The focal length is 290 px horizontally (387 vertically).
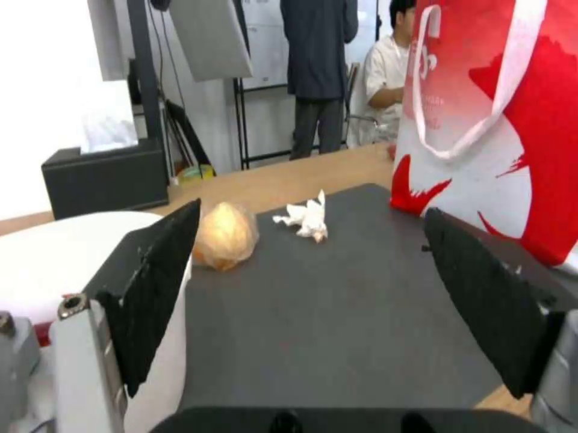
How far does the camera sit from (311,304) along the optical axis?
33.5 cm

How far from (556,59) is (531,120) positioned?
47mm

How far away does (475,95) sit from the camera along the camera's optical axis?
343 mm

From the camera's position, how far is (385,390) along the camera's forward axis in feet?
0.797

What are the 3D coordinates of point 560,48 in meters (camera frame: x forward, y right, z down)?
(0.285, 0.266, -0.124)

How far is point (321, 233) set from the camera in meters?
0.441

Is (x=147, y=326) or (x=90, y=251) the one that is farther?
(x=90, y=251)

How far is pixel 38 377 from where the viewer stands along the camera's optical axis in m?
0.071

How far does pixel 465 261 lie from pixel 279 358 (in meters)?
0.210

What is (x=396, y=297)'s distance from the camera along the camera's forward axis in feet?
1.099

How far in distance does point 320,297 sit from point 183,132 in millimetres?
2409

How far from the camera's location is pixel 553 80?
29.5 cm

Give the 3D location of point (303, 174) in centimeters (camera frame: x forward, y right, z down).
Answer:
(73.4, 3.7, -8.1)

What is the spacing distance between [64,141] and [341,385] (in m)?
0.670

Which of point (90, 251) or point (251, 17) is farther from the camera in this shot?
point (251, 17)

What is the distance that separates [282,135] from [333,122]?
1.355 meters

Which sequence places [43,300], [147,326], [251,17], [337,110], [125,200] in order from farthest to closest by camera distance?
[251,17] → [337,110] → [125,200] → [43,300] → [147,326]

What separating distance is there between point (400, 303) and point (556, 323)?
0.269 metres

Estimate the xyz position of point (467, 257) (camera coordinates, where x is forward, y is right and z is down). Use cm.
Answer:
(9.5, 5.8, 1.0)

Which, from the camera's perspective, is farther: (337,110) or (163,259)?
(337,110)

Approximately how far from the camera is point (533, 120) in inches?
12.37

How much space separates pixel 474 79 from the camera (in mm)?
338

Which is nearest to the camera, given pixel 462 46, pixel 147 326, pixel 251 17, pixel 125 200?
pixel 147 326
